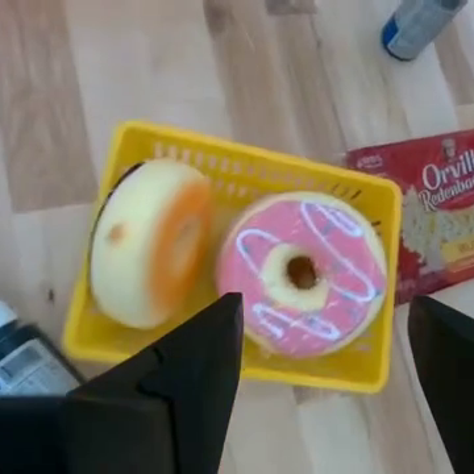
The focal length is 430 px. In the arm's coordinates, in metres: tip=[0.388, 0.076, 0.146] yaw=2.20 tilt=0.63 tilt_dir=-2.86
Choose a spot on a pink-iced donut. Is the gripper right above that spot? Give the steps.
Pink-iced donut: pixel (300, 274)
Spot straight below the gripper: (261, 323)
Offset right in the image ≈ 0.020 m
Offset up in the image ≈ 0.025 m
Image right, in the arm's axes = (cos(yaw), sin(yaw)) = (cos(2.20), sin(2.20)) = (-0.589, 0.808)
Image up, in the arm's axes = (-sin(yaw), cos(yaw)) = (-0.808, -0.589)
Move = offset right * image right + offset up * image up = 0.020 * (-0.589, 0.808) + 0.025 * (-0.808, -0.589) = (-0.032, 0.001) m
Goal = tip + move = (0.388, 0.076) + (-0.032, 0.001) = (0.356, 0.077) m
Length of the move = sqrt((-0.032)^2 + 0.001^2) = 0.032 m
Lined up (within 0.02 m)? 0.032 >= 0.02, so no
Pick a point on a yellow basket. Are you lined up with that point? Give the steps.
Yellow basket: pixel (260, 161)
Spot straight below the gripper: (261, 323)
Offset right in the image ≈ 0.000 m
Offset up in the image ≈ 0.084 m
Image right, in the arm's axes = (cos(yaw), sin(yaw)) = (cos(2.20), sin(2.20)) = (-0.589, 0.808)
Image up, in the arm's axes = (-sin(yaw), cos(yaw)) = (-0.808, -0.589)
Move = offset right * image right + offset up * image up = 0.000 * (-0.589, 0.808) + 0.084 * (-0.808, -0.589) = (-0.068, -0.049) m
Goal = tip + move = (0.388, 0.076) + (-0.068, -0.049) = (0.320, 0.027) m
Length of the move = sqrt((-0.068)^2 + (-0.049)^2) = 0.084 m
Lined up (within 0.02 m)? 0.084 >= 0.02, so no
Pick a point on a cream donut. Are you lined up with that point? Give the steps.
Cream donut: pixel (150, 242)
Spot straight below the gripper: (261, 323)
Offset right in the image ≈ -0.050 m
Offset up in the image ≈ 0.031 m
Image right, in the arm's axes = (cos(yaw), sin(yaw)) = (cos(2.20), sin(2.20)) = (-0.589, 0.808)
Image up, in the arm's axes = (-sin(yaw), cos(yaw)) = (-0.808, -0.589)
Move = offset right * image right + offset up * image up = -0.050 * (-0.589, 0.808) + 0.031 * (-0.808, -0.589) = (0.004, -0.059) m
Goal = tip + move = (0.388, 0.076) + (0.004, -0.059) = (0.392, 0.017) m
Length of the move = sqrt(0.004^2 + (-0.059)^2) = 0.059 m
Lined up (within 0.02 m)? 0.059 >= 0.02, so no
